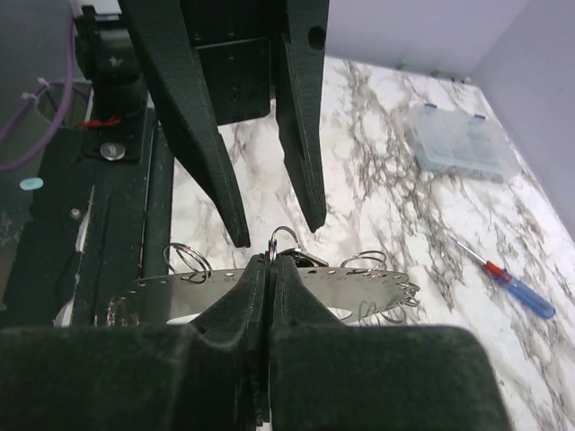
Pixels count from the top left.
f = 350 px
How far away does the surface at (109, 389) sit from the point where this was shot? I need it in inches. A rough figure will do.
Approx. 1 in.
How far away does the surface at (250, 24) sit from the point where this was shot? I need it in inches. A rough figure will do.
Approx. 6 in.
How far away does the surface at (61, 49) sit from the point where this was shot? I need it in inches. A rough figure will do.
Approx. 21 in.
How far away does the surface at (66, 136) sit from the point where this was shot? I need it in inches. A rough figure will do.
Approx. 18 in.
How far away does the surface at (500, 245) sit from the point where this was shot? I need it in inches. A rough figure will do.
Approx. 23 in.
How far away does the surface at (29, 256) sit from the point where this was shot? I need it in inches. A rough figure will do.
Approx. 15 in.
